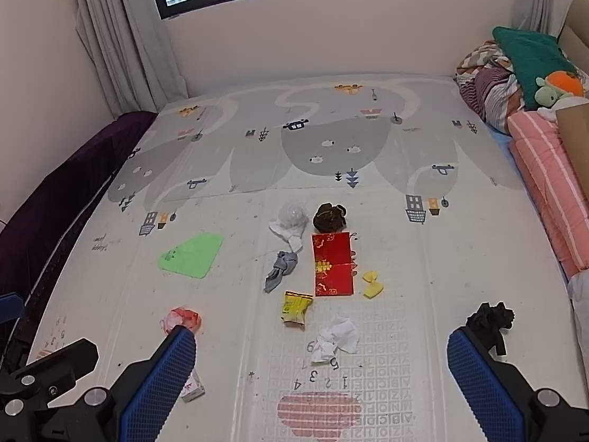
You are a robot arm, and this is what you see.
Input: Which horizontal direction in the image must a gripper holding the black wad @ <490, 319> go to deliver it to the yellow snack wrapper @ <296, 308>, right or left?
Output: left
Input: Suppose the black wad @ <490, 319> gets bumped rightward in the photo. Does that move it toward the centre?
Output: no
